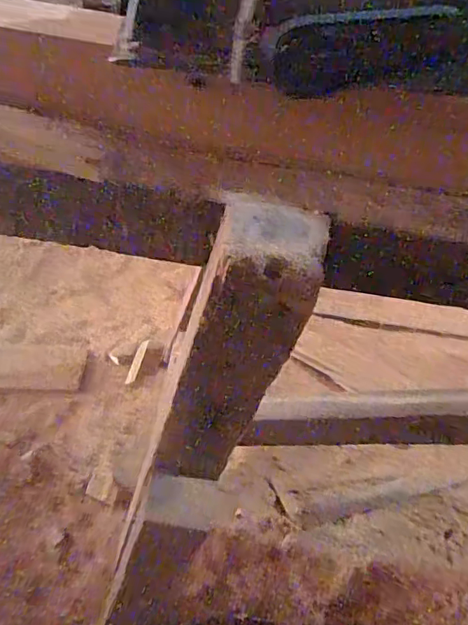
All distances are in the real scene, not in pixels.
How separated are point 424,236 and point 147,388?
0.891m

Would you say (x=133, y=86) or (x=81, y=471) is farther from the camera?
(x=81, y=471)

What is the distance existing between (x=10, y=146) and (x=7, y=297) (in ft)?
3.642

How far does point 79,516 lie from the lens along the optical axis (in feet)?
3.218

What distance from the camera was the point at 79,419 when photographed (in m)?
1.102

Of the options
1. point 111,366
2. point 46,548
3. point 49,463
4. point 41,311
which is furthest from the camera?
point 41,311

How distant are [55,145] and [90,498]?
83.4cm

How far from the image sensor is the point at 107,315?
4.248 feet

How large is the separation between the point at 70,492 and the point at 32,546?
0.367ft

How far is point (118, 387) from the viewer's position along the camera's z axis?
1132 mm

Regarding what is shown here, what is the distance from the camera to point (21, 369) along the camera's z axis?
1.184 metres

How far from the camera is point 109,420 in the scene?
1106mm

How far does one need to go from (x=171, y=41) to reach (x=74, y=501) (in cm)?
91.7

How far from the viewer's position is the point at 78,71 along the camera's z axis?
325mm

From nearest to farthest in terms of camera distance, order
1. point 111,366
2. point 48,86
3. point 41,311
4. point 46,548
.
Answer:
1. point 48,86
2. point 46,548
3. point 111,366
4. point 41,311

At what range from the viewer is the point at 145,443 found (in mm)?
1079

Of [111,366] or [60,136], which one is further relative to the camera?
[111,366]

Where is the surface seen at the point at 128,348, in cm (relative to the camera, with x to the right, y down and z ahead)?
(-25.1, 8.4, 121.2)

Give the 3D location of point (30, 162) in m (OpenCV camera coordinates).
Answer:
(-0.139, -0.103, 0.343)

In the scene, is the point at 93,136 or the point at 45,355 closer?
the point at 93,136

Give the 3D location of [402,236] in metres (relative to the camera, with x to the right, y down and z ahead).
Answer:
(0.115, -0.052, 0.338)

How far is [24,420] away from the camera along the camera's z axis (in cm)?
109.9
